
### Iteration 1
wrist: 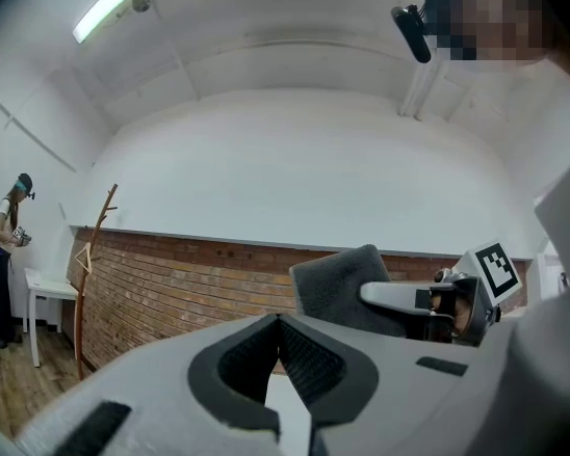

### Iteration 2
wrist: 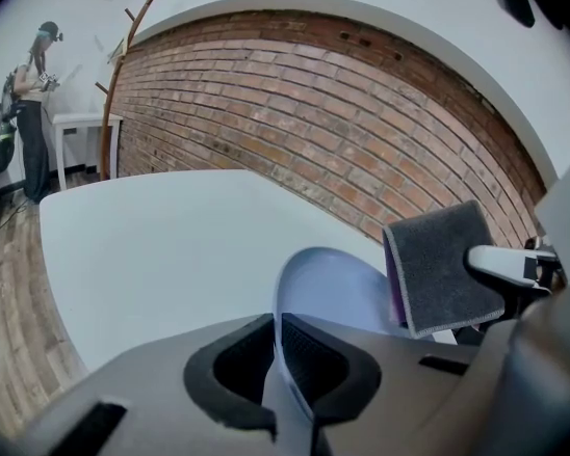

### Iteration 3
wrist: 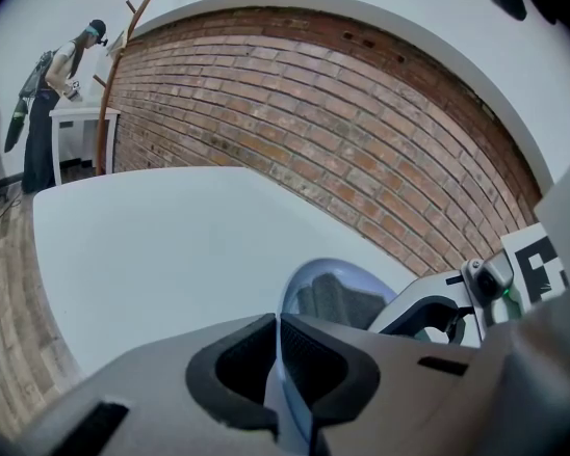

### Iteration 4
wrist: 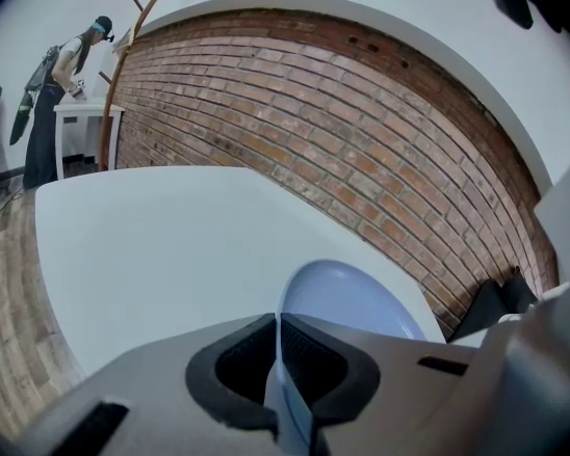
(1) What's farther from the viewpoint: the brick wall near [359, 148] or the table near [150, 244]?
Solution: the brick wall
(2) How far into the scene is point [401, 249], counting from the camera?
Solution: ~0.505 m
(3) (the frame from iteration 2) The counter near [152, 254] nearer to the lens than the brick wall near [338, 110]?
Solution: yes
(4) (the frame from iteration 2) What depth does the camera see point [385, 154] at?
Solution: ~0.441 m
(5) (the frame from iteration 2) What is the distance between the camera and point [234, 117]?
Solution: ~0.557 m
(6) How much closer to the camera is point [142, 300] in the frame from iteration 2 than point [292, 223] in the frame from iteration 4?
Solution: 0.266 m
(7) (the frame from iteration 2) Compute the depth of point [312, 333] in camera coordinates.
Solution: ~0.074 m
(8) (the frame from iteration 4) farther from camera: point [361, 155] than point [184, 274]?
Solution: yes
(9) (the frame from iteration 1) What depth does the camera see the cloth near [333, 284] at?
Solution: ~0.172 m
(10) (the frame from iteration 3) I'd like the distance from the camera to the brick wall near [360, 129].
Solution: ~0.443 m
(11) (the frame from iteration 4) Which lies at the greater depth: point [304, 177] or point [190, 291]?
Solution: point [304, 177]
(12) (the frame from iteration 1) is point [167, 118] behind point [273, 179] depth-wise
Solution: yes
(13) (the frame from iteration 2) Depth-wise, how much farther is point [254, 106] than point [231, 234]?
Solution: ~0.290 m
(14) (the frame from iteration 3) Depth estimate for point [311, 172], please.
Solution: ~0.534 m
